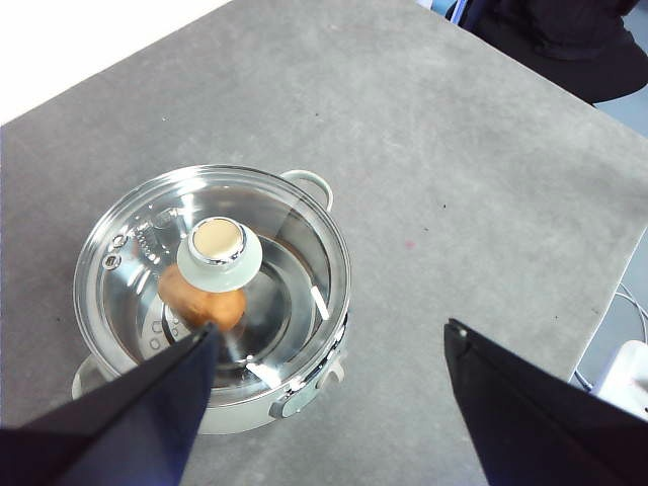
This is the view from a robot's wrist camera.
**In the picture, is moving to the orange-brown potato from the centre a move towards or away from the left edge?**
towards

**To centre the orange-brown potato in the photo, should the camera be panned left or right?**
left

**Would at least one of these be false in the camera view: 'the lid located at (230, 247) is left of the gripper', 'the gripper is right of the lid'?**
no

